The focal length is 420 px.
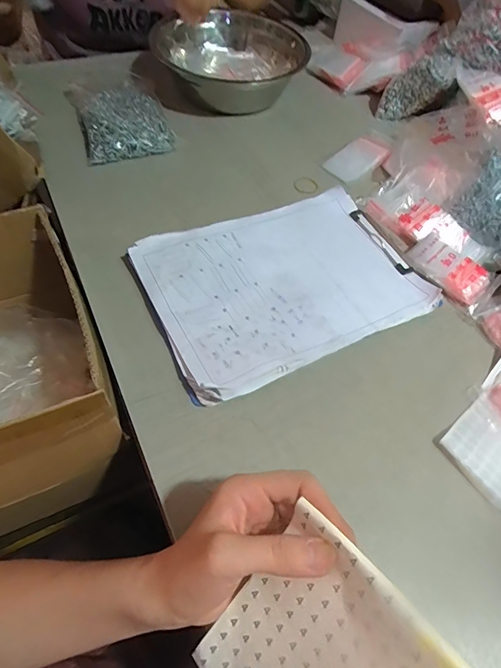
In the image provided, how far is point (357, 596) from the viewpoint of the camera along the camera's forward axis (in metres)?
0.236

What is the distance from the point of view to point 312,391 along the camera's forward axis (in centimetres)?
40.4

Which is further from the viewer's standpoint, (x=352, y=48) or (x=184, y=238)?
(x=352, y=48)

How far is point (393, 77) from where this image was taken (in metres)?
0.676

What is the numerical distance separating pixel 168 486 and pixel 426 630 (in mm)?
211

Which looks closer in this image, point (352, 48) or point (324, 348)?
point (324, 348)

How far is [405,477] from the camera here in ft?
1.218

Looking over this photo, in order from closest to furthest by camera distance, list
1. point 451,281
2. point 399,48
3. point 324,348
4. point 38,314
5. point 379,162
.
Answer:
point 324,348 → point 451,281 → point 38,314 → point 379,162 → point 399,48

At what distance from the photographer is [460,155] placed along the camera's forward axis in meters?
0.531

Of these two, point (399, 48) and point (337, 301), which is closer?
point (337, 301)

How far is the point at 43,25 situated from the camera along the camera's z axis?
2.712 feet

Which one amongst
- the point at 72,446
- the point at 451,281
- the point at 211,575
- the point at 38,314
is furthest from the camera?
the point at 38,314

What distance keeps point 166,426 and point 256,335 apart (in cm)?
12.3

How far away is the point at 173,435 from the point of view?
37.5cm

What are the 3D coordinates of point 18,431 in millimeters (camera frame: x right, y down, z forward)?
(-182, 76, 328)

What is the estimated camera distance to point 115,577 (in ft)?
0.948

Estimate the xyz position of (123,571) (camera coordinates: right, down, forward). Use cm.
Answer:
(-8.9, 16.5, 29.0)

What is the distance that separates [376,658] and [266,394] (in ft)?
0.708

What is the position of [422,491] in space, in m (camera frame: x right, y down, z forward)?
(0.150, 0.137, 0.363)

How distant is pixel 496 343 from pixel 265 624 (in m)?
0.366

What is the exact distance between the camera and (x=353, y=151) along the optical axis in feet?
2.009

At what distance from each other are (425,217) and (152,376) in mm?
385

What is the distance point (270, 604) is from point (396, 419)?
20.7 cm
